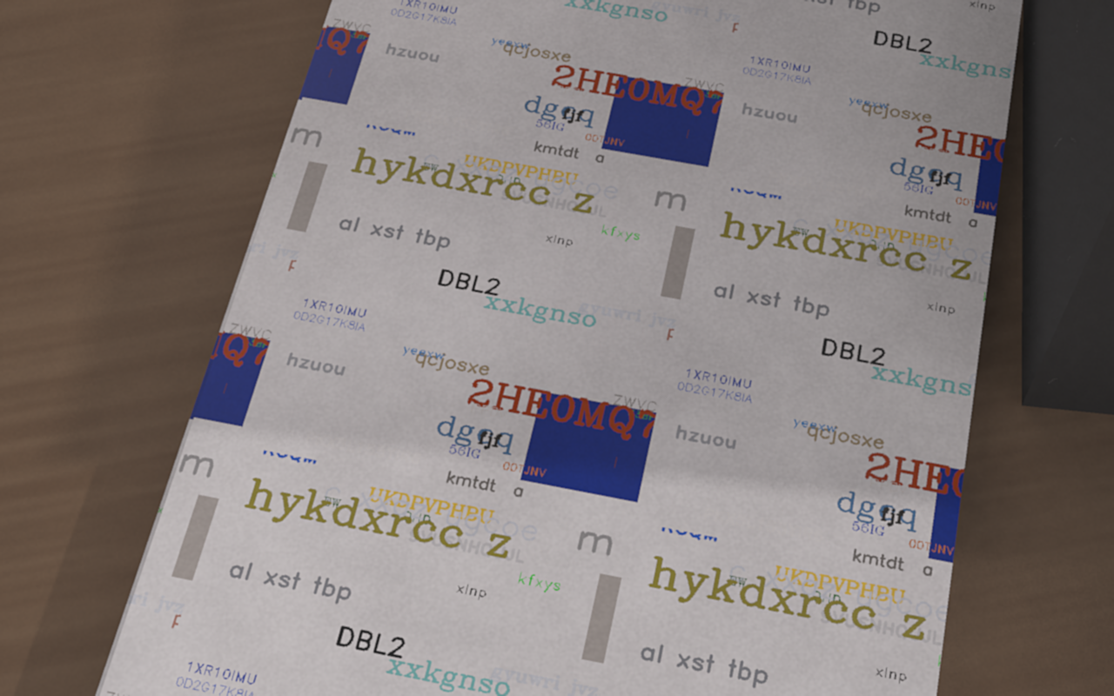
Query: depth from camera for pixel (975, 217)
(in centimetres) No need to be exact. Format: JSON
Result: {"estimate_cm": 36}
Query: How far do you reckon pixel (881, 558) is from pixel (975, 217)? (in centimetres) No need to be exact. Format: JSON
Result: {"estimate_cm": 7}
Query: I'm trying to tell which is farther from the camera, pixel (988, 22) or pixel (456, 593). Format: JSON
Result: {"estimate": "pixel (988, 22)"}
Query: distance camera pixel (881, 558)
(in centimetres) No need to be exact. Format: JSON
Result: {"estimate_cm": 33}
Query: Checking: how far is pixel (307, 384) from my camera right now? (in centimetres) No need to be exact. Format: JSON
Result: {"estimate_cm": 35}
Query: Judge whether pixel (949, 364) lies more than 20cm away from the camera. Format: JSON
Result: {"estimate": true}
Query: What is the direct line distance between pixel (461, 261) and pixel (456, 593)? (in centimetres) No need to be exact. Format: JSON
Result: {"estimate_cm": 7}
